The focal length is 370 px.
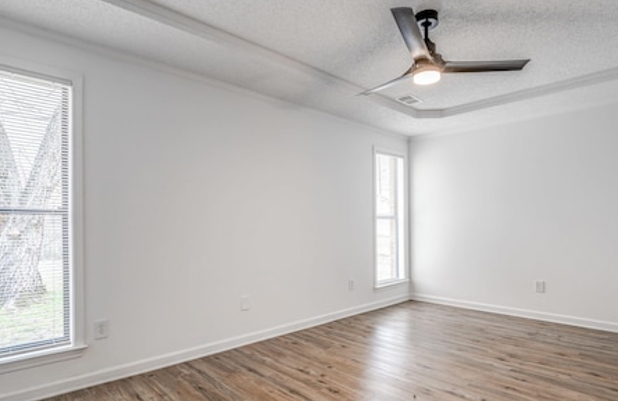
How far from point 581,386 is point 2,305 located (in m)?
4.09

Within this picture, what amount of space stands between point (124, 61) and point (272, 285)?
2.48 meters

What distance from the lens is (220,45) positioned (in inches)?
115

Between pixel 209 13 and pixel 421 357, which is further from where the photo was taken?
pixel 421 357

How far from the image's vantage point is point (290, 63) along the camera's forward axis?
3.34 metres

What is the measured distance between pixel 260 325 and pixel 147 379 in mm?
1233

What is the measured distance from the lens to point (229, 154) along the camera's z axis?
3679mm

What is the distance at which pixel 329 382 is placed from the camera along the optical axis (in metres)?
2.72

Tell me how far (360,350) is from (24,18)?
12.0ft

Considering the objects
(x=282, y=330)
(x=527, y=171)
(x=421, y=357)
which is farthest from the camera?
(x=527, y=171)

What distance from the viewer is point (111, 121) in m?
2.97

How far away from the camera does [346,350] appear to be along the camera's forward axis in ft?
11.2

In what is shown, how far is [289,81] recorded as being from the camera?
11.9ft

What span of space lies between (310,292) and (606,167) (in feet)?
11.9

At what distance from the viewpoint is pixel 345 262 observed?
4.74 meters

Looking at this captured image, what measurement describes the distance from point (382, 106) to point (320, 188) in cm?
121

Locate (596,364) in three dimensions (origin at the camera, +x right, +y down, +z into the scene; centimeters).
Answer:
(245, 140, 301)

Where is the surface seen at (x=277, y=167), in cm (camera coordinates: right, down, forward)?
(-35, -35, 408)

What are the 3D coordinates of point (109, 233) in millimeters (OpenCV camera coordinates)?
(-1564, 269, 2884)

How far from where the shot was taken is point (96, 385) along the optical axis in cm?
271

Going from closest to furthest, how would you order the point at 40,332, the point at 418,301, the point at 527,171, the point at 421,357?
1. the point at 40,332
2. the point at 421,357
3. the point at 527,171
4. the point at 418,301

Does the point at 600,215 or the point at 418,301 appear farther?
the point at 418,301

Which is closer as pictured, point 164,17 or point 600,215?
point 164,17
